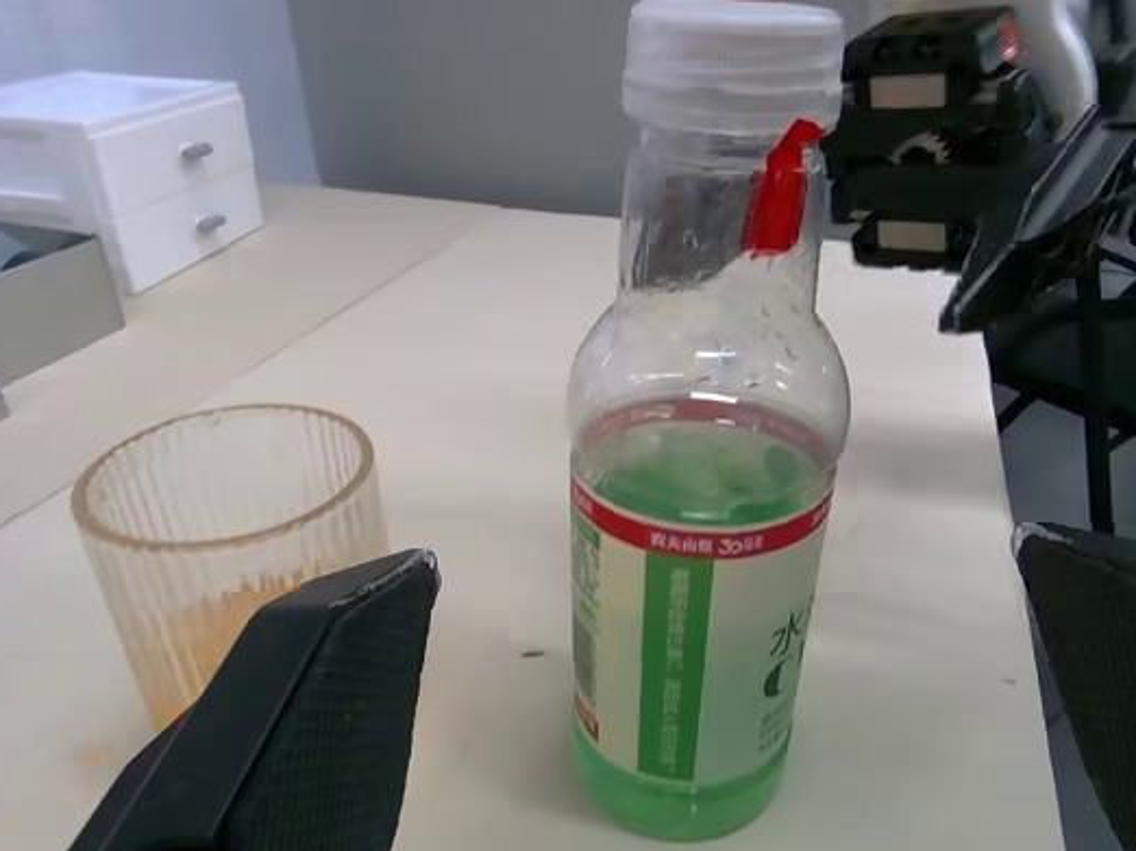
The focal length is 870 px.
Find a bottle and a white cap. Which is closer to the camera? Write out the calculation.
Bottle: pixel (708, 399), depth ≈ 17.4 cm
White cap: pixel (714, 64), depth ≈ 14.9 cm
Depths: 14.9 < 17.4
Closer: white cap
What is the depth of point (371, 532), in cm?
21.9
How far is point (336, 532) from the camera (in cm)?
20.5
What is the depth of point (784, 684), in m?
0.21
